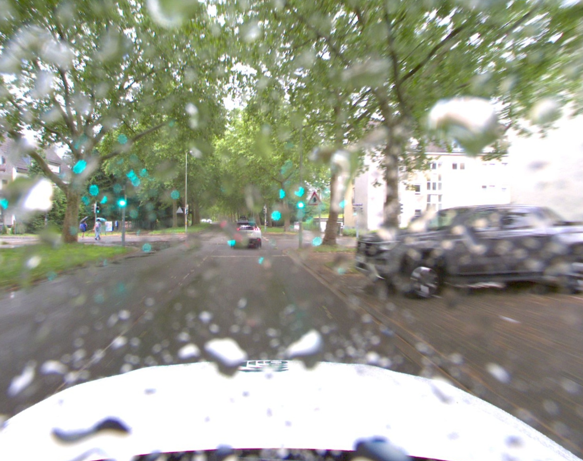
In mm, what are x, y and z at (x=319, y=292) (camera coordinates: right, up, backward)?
(547, -1291, -8341)

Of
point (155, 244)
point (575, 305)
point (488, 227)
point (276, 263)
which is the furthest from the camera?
point (155, 244)

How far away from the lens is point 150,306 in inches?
269

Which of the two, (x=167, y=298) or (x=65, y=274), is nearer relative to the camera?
(x=167, y=298)

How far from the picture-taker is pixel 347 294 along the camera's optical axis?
316 inches

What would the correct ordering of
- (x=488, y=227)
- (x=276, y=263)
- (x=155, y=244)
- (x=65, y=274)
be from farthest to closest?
(x=155, y=244) → (x=276, y=263) → (x=65, y=274) → (x=488, y=227)

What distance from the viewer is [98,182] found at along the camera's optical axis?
159ft

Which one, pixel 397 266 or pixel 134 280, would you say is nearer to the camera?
pixel 397 266

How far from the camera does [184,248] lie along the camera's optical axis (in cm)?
2073

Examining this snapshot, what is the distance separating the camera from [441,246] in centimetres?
767

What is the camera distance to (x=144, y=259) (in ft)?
49.9

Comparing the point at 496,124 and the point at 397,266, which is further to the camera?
the point at 496,124

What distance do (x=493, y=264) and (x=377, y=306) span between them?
2644 mm

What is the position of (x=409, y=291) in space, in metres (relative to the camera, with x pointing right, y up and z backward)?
(2.19, -1.12, -7.61)

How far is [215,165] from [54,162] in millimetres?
21441

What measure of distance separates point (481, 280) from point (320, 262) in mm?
6303

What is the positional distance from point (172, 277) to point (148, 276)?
2.77 ft

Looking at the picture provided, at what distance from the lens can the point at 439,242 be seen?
7.68m

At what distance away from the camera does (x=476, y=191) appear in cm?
4948

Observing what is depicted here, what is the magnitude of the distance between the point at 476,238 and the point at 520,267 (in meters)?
1.08

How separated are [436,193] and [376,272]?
44207mm

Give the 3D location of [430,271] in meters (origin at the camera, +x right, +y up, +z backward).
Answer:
(2.61, -0.77, -7.74)

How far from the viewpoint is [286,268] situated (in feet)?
39.1
